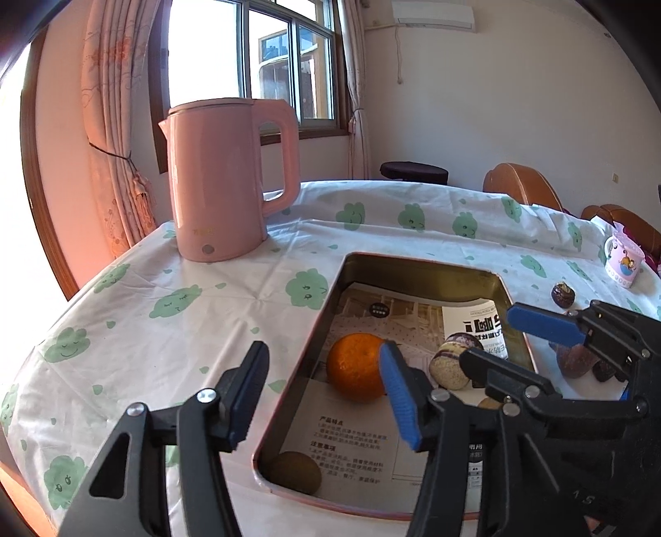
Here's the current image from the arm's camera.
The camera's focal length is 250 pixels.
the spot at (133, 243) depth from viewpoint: 26.2 inches
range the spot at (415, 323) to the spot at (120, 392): 10.4 inches
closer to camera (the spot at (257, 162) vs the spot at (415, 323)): the spot at (415, 323)
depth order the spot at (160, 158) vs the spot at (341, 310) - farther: the spot at (160, 158)
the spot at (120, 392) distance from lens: 5.7 inches
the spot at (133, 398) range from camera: 5.6 inches
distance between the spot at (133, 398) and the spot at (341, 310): 7.9 inches
